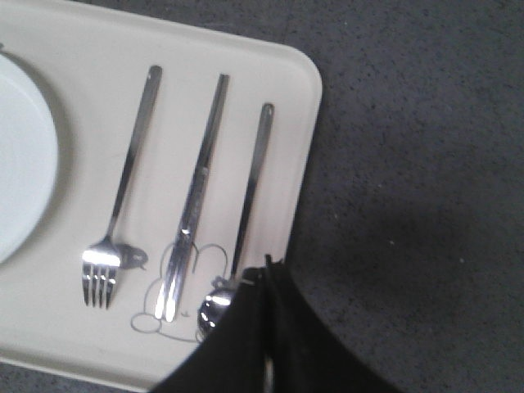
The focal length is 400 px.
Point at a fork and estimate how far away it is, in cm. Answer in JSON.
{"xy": [102, 257], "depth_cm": 28.5}
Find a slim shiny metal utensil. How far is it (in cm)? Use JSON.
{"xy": [168, 300], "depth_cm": 29.0}
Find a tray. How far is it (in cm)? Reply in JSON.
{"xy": [88, 55], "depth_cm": 30.7}
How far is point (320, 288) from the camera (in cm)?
29.4
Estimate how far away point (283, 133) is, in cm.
30.5
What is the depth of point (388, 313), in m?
0.29
